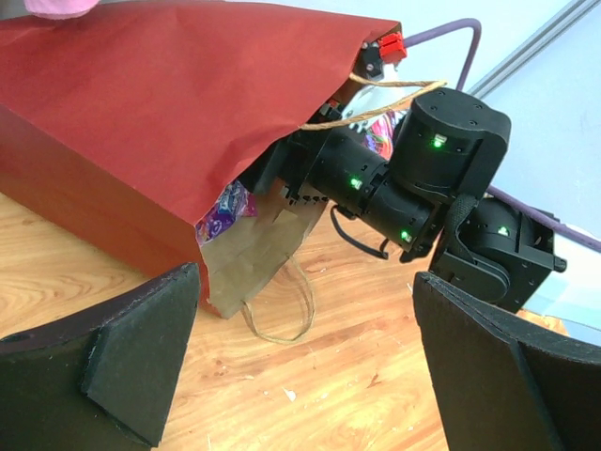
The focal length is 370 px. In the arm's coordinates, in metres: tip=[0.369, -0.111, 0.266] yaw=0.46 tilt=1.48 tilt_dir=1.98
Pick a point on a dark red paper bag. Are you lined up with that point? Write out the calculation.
Dark red paper bag: at (138, 105)
Going straight down, the gripper lands at: (175, 381)
Gap right in the image ≈ -0.094 m
Gap up in the image ≈ 0.156 m
Image right, in the arm's axes = (cos(yaw), sin(yaw)) = (cos(0.46), sin(0.46)) = (0.896, 0.444)
Image up, in the arm's axes = (-sin(yaw), cos(yaw)) = (-0.444, 0.896)
Move = gap right × image right + gap up × image up = -0.094 × (0.896, 0.444) + 0.156 × (-0.444, 0.896) = (-0.153, 0.098) m
Goal = tip + move = (0.369, -0.111) + (-0.153, 0.098) = (0.216, -0.013) m
Length of the move = √((-0.153)² + 0.098²) = 0.182 m
Lined up (within 0.02 m)? 0.182 ≥ 0.02, so no
